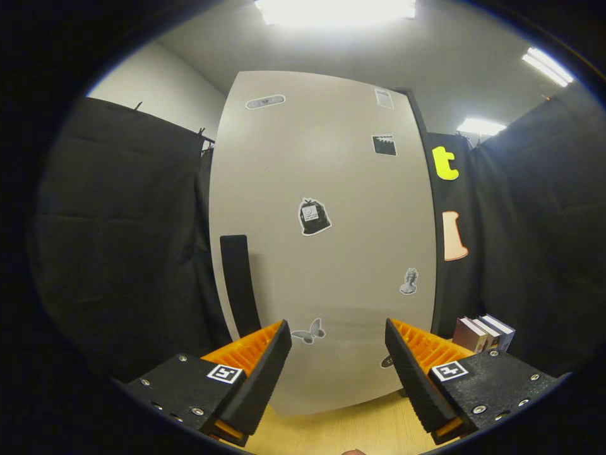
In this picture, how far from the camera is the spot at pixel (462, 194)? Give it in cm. I'd say 125.6 centimetres.
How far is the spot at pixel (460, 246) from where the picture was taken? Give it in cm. Approximately 110.9 centimetres.
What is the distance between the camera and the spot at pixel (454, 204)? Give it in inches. 49.1 inches from the camera.
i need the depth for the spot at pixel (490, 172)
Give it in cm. The depth is 108.5 centimetres.
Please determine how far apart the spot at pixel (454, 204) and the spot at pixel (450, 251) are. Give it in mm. About 444 millimetres apart.
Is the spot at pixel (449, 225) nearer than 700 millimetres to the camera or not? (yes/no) no
